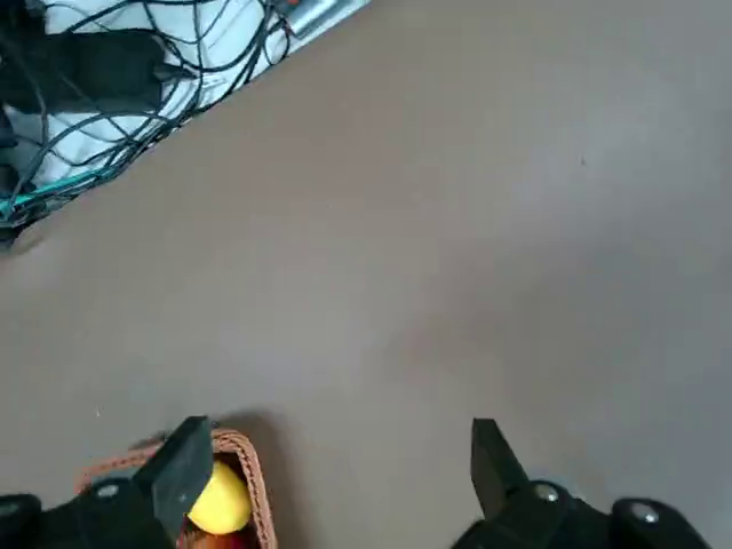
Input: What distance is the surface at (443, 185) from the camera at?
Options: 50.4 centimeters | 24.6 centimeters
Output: 50.4 centimeters
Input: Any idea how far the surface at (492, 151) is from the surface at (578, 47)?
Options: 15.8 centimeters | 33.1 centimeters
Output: 15.8 centimeters
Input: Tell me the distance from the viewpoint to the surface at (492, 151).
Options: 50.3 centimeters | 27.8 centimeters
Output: 50.3 centimeters
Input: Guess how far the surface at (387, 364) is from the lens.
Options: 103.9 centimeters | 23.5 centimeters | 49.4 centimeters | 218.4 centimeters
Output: 49.4 centimeters
